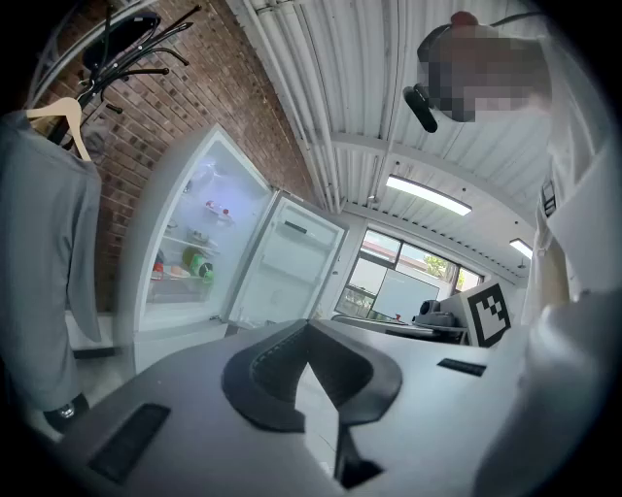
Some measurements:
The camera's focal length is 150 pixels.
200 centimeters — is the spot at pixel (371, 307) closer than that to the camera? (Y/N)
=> N
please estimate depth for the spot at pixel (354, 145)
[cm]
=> 153.8 centimeters
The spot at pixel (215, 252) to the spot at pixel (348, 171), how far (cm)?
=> 239.3 centimeters
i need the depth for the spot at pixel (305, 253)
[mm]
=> 810 millimeters
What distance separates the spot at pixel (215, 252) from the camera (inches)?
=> 31.2 inches
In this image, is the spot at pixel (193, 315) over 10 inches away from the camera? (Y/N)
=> Y
